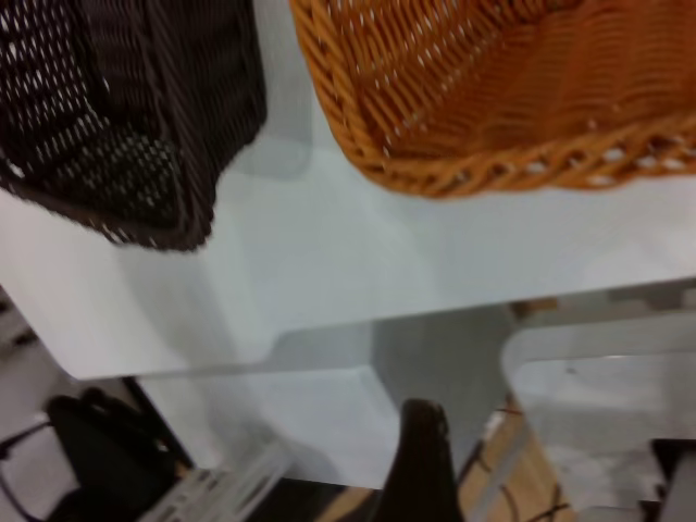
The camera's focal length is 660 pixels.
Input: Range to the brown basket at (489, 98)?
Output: Approx. 286 mm.
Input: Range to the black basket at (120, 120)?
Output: Approx. 527 mm.
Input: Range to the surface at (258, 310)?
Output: Approx. 571 mm.
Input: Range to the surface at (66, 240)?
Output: Approx. 724 mm.
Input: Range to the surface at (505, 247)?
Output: Approx. 378 mm.
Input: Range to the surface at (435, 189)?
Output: Approx. 267 mm.
